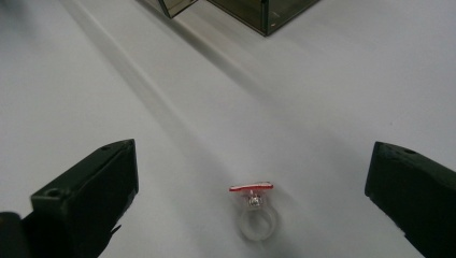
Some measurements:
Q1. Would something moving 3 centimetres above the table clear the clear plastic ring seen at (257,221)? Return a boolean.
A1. true

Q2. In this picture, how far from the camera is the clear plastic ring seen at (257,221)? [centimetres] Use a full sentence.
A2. The estimated depth of the clear plastic ring seen at (257,221) from the camera is 13.8 centimetres.

